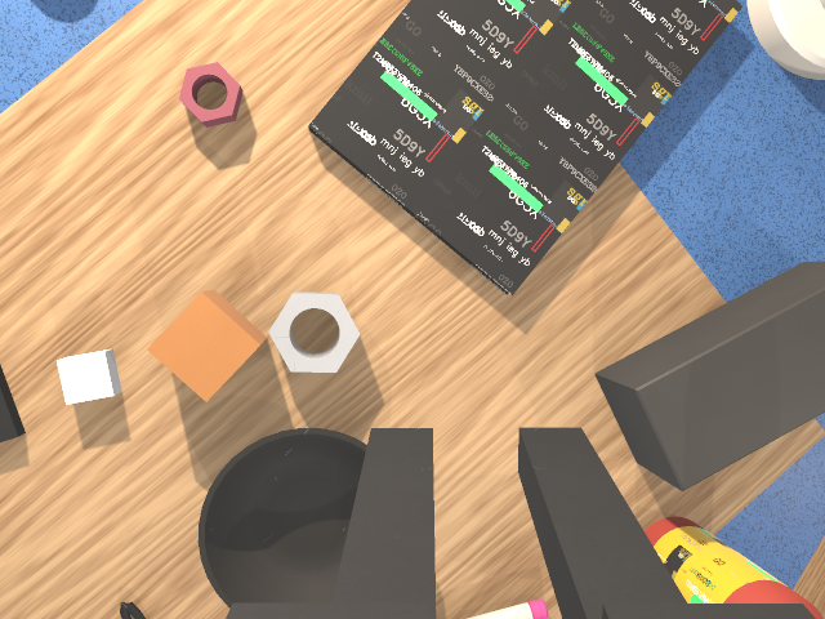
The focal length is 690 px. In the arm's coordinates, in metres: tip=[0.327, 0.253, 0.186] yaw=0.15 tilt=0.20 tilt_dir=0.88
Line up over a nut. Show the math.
Nut: at (302, 356)
Spot straight below the gripper: (390, 345)
Error right in the picture ≈ -0.046 m
Error up in the picture ≈ -0.002 m
Picture right, in the arm's axes = (cos(yaw), sin(yaw)) = (cos(0.15), sin(0.15)) = (0.989, 0.149)
Picture up, in the arm's axes = (-sin(yaw), cos(yaw)) = (-0.149, 0.989)
Move = error right × picture right + error up × picture up = -0.046 × (0.989, 0.149) + (-0.002) × (-0.149, 0.989) = (-0.045, -0.009) m
New position = tip + move = (0.327, 0.253) + (-0.045, -0.009) = (0.282, 0.244) m
Length of the move = √((-0.045)² + (-0.009)²) = 0.046 m
Lined up before the move (within 0.02 m)? 0.046 ≥ 0.02, so no
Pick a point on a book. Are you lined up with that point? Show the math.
Book: at (511, 112)
Spot straight below the gripper: (390, 345)
Error right in the picture ≈ 0.062 m
Error up in the picture ≈ 0.118 m
Picture right, in the arm's axes = (cos(yaw), sin(yaw)) = (cos(0.15), sin(0.15)) = (0.989, 0.149)
Picture up, in the arm's axes = (-sin(yaw), cos(yaw)) = (-0.149, 0.989)
Move = error right × picture right + error up × picture up = 0.062 × (0.989, 0.149) + 0.118 × (-0.149, 0.989) = (0.044, 0.126) m
New position = tip + move = (0.327, 0.253) + (0.044, 0.126) = (0.371, 0.379) m
Length of the move = √(0.044² + 0.126²) = 0.133 m
Lined up (within 0.02 m)? 0.133 ≥ 0.02, so no
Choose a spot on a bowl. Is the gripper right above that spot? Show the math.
Bowl: at (281, 517)
Spot straight below the gripper: (390, 345)
Error right in the picture ≈ -0.059 m
Error up in the picture ≈ -0.087 m
Picture right, in the arm's axes = (cos(yaw), sin(yaw)) = (cos(0.15), sin(0.15)) = (0.989, 0.149)
Picture up, in the arm's axes = (-sin(yaw), cos(yaw)) = (-0.149, 0.989)
Move = error right × picture right + error up × picture up = -0.059 × (0.989, 0.149) + (-0.087) × (-0.149, 0.989) = (-0.045, -0.095) m
New position = tip + move = (0.327, 0.253) + (-0.045, -0.095) = (0.282, 0.158) m
Length of the move = √((-0.045)² + (-0.095)²) = 0.105 m
Lined up (within 0.02 m)? 0.105 ≥ 0.02, so no
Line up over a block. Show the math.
Block: at (89, 377)
Spot straight below the gripper: (390, 345)
Error right in the picture ≈ -0.147 m
Error up in the picture ≈ -0.010 m
Picture right, in the arm's axes = (cos(yaw), sin(yaw)) = (cos(0.15), sin(0.15)) = (0.989, 0.149)
Picture up, in the arm's axes = (-sin(yaw), cos(yaw)) = (-0.149, 0.989)
Move = error right × picture right + error up × picture up = -0.147 × (0.989, 0.149) + (-0.010) × (-0.149, 0.989) = (-0.144, -0.032) m
New position = tip + move = (0.327, 0.253) + (-0.144, -0.032) = (0.183, 0.221) m
Length of the move = √((-0.144)² + (-0.032)²) = 0.148 m
Lined up before the move (within 0.02 m)? 0.148 ≥ 0.02, so no
